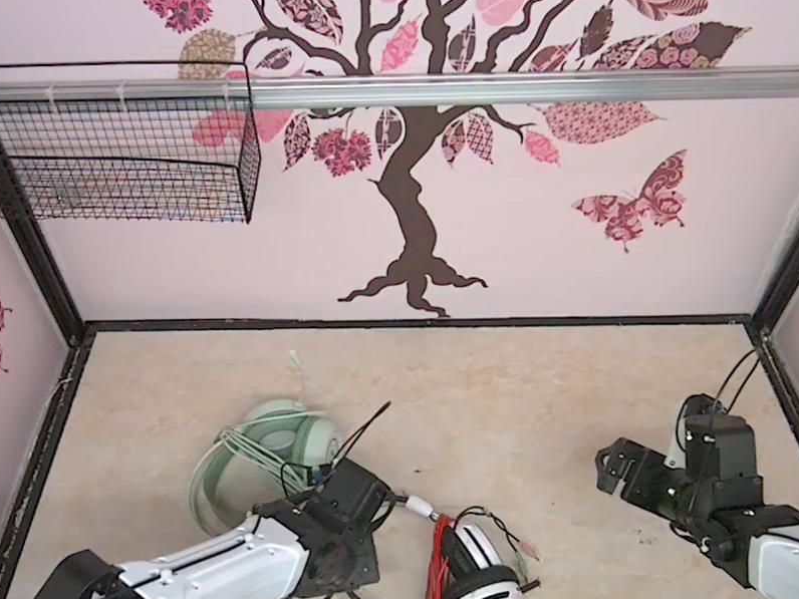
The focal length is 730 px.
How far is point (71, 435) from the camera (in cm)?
109.8
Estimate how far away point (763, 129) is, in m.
1.025
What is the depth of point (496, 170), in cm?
107.0
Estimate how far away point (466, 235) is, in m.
1.165
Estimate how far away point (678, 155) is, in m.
1.061
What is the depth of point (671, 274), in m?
1.224
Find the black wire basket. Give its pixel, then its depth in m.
(169, 160), 0.806 m
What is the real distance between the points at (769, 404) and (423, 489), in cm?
56.0
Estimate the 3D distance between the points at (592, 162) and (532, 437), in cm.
41.4
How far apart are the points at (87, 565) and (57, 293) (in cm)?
80.6
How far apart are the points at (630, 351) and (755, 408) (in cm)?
20.5
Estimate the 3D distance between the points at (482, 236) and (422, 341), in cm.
19.6
